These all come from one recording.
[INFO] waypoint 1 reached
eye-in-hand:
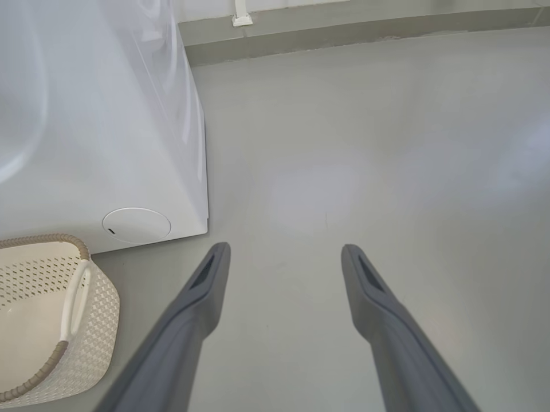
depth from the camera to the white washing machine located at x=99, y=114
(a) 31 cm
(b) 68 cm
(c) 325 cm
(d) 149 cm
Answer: (a)
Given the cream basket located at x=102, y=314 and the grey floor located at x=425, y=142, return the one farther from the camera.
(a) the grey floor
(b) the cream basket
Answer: (a)
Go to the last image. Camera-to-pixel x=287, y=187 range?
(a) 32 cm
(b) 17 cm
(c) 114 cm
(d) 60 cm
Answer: (d)
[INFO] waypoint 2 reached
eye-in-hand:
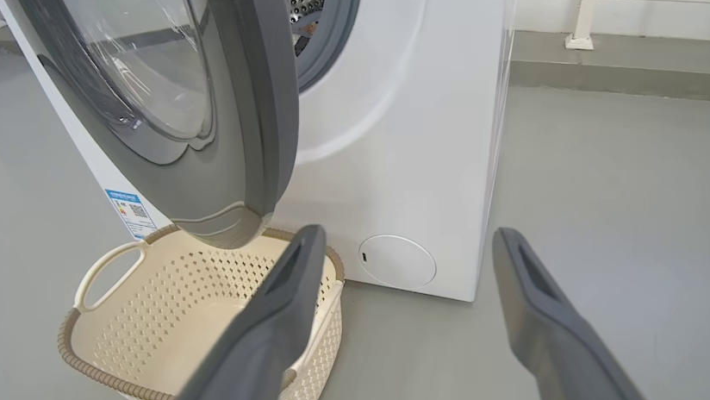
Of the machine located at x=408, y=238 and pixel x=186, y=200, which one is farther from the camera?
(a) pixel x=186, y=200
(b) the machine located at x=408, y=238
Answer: (b)
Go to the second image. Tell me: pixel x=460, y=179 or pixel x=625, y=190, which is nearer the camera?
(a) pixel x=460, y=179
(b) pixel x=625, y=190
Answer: (a)
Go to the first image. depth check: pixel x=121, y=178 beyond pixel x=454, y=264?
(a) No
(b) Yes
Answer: (a)
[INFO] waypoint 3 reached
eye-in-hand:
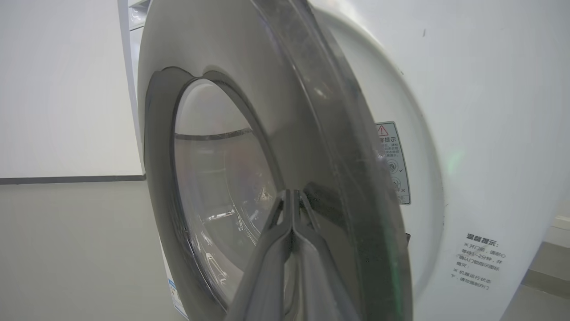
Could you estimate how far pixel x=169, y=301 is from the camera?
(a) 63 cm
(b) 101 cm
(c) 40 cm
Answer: (a)
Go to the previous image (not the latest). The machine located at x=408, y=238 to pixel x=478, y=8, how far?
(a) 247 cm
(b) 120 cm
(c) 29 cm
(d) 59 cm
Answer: (c)
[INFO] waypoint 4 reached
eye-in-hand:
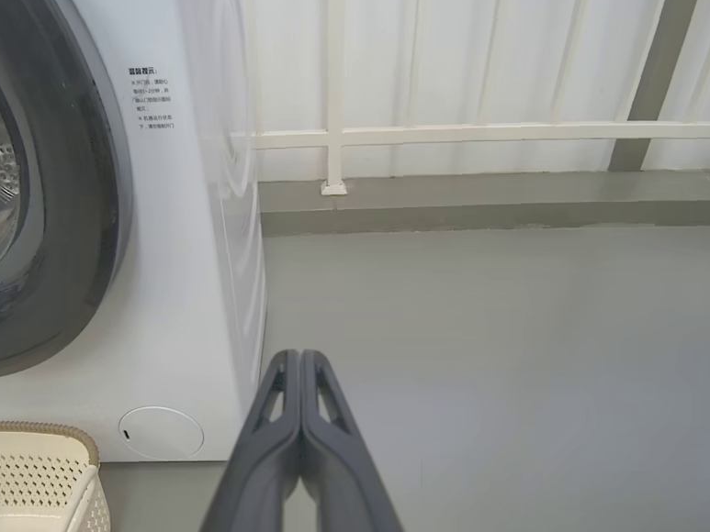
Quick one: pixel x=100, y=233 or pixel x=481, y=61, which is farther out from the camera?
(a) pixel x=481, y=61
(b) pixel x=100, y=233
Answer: (a)
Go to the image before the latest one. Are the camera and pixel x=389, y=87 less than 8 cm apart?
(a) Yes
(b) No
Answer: (b)
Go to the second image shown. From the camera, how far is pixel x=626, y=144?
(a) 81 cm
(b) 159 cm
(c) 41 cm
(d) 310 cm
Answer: (a)
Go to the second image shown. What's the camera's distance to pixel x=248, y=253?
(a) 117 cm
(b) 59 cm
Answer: (b)
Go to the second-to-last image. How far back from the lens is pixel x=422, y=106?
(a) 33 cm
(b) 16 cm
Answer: (b)
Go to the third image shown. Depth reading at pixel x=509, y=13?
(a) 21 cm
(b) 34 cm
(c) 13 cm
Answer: (c)
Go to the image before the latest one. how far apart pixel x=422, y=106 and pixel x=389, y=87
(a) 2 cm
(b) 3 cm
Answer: (b)
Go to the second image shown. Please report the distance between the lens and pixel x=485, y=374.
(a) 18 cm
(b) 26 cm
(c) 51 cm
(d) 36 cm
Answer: (c)
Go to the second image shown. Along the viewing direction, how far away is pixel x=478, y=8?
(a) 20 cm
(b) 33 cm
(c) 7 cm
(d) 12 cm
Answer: (b)
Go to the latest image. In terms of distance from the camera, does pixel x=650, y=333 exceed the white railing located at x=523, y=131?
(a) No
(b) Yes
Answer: (a)
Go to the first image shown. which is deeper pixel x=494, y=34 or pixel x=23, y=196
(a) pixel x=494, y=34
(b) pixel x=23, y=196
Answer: (a)
